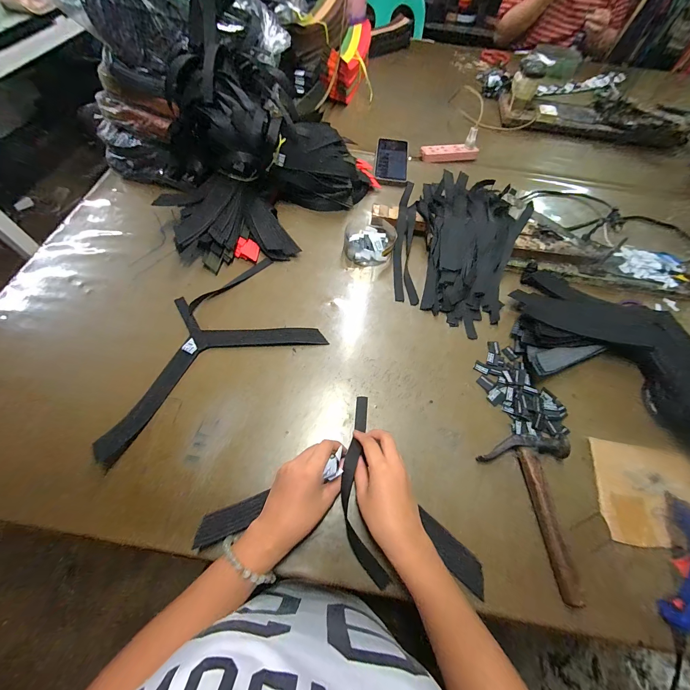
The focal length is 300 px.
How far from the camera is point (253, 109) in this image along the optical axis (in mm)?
494

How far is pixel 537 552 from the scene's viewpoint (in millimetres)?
371

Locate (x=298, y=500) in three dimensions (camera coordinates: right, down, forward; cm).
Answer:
(-5.1, 17.3, 33.3)

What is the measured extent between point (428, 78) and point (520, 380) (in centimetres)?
114.7

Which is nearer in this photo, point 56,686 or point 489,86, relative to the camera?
point 56,686

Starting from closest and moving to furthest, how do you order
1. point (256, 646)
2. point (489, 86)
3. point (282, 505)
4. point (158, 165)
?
point (256, 646) < point (282, 505) < point (158, 165) < point (489, 86)

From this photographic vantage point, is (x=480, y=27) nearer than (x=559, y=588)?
No

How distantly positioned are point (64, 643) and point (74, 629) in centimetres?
1.5

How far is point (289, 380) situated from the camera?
0.463 metres

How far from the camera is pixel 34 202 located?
1.550m

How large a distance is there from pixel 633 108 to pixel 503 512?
1.177 metres

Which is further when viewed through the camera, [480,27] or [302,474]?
[480,27]

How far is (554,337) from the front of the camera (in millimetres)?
488

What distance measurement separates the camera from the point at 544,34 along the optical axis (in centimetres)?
128.2

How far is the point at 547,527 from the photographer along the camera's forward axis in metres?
0.372

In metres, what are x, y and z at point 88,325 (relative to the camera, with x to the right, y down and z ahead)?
(-0.440, -0.034, 0.515)

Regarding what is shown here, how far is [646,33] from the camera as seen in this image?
4.440 feet

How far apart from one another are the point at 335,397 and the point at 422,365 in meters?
0.152

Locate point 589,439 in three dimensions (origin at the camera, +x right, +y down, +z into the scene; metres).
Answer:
(0.362, 0.140, 0.443)

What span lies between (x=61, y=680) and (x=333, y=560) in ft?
1.427

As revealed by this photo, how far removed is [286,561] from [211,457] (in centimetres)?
16.1

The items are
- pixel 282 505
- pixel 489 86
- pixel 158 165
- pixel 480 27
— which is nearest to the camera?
pixel 282 505

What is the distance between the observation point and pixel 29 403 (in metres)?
0.472
